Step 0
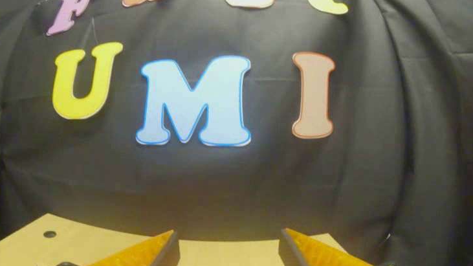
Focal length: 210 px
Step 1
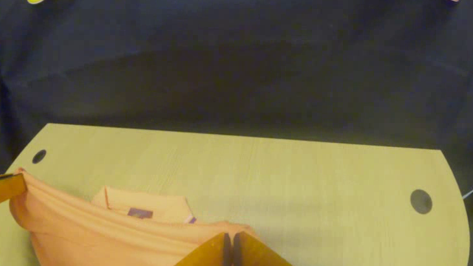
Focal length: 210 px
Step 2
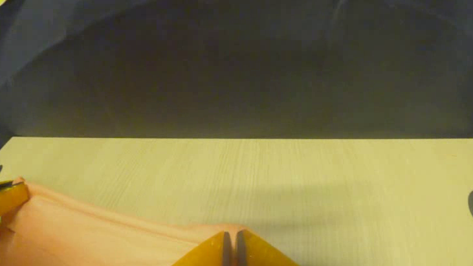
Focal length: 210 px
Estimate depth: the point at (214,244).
5 inches
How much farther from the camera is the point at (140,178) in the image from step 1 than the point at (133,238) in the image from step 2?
7 inches
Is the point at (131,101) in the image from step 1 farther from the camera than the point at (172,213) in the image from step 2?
yes
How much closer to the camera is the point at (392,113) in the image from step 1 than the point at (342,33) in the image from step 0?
16 inches
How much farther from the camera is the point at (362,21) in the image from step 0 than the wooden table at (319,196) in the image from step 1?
18 inches
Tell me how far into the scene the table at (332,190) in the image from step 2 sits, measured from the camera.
7 inches
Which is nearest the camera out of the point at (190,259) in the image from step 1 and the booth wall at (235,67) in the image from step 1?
the point at (190,259) in the image from step 1
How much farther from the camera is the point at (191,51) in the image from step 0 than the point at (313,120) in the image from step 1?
13 inches
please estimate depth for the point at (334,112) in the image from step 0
26 inches
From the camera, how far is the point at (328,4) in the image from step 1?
9 inches
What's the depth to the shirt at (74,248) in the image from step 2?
5 inches
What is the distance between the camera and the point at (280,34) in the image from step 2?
7 inches
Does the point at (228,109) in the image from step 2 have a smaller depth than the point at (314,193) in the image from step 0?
yes
